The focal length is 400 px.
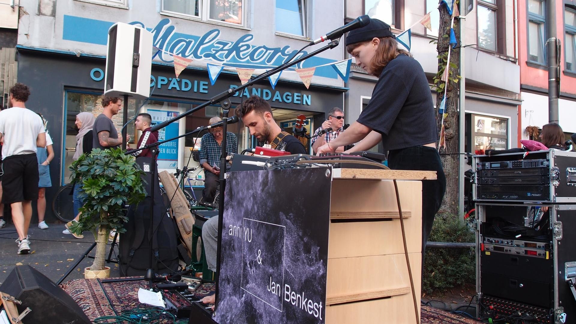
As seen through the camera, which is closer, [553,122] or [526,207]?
[526,207]

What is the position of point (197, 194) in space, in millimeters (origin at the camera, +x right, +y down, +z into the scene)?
(-1874, 666, 8336)

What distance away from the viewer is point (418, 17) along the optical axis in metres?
10.7

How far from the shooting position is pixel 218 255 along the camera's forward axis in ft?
7.51

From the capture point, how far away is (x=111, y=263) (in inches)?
181

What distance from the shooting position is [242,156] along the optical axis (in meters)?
2.63

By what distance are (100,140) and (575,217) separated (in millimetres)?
4926

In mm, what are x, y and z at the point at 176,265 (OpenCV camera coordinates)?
(-1123, 1036, 4059)

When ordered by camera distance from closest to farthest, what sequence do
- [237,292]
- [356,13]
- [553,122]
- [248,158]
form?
[237,292] → [248,158] → [553,122] → [356,13]

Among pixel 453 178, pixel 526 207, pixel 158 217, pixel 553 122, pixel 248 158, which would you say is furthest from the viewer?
pixel 553 122

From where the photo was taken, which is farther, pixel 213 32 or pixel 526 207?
pixel 213 32

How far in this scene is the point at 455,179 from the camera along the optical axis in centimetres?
487

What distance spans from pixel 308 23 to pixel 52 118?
19.1ft

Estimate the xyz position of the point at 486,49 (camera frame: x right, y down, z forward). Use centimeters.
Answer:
(582, -330, 1182)

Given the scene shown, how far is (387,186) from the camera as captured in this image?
5.91 ft

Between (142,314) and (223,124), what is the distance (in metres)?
1.41

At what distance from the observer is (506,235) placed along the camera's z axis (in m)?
3.25

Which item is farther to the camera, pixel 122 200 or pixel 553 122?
pixel 553 122

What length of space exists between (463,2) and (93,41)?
6.13m

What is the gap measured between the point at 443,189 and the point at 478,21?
1144 cm

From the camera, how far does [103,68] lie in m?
7.42

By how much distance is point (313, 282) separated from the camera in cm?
149

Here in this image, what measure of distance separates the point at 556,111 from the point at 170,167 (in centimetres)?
721
